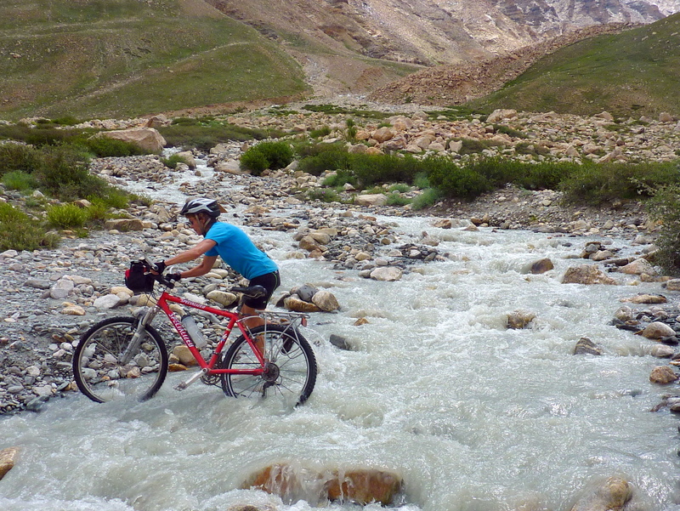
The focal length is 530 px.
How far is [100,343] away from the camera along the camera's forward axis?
5.48m

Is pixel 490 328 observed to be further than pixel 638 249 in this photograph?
No

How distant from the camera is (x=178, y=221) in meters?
13.1

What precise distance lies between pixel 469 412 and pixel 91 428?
3629 millimetres

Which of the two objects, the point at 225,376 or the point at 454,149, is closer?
the point at 225,376

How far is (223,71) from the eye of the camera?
7025 cm

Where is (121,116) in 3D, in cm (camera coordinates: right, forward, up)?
(-2098, 5103, 1328)

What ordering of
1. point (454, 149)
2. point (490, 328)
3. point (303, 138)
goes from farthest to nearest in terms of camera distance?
point (303, 138) > point (454, 149) > point (490, 328)

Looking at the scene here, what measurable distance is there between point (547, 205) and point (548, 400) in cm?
999

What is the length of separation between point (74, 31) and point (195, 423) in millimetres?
81360

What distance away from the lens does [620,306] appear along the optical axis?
7.69 metres

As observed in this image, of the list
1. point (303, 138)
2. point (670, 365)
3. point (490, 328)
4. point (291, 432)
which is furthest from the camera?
point (303, 138)

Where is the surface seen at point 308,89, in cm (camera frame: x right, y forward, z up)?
(-430, 7181, 2235)

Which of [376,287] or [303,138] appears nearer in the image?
[376,287]

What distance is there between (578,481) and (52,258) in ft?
26.7

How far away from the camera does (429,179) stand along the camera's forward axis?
17000 mm

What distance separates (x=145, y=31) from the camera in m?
76.5

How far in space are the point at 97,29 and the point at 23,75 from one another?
648 inches

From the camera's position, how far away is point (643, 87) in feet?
131

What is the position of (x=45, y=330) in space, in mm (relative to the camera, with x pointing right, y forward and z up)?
(-3396, 6141, -863)

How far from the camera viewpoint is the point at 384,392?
5.68 metres

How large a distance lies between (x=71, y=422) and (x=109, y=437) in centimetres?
51

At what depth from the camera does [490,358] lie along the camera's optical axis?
644cm
